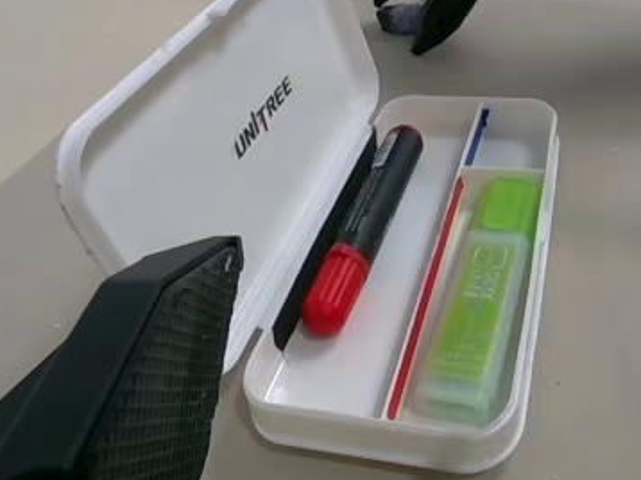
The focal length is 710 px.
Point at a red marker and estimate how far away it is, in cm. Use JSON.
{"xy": [342, 271], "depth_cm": 26.2}
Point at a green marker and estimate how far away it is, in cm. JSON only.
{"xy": [459, 382], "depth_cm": 23.1}
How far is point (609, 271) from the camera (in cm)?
27.4
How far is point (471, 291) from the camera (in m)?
0.258
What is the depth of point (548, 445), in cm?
21.8
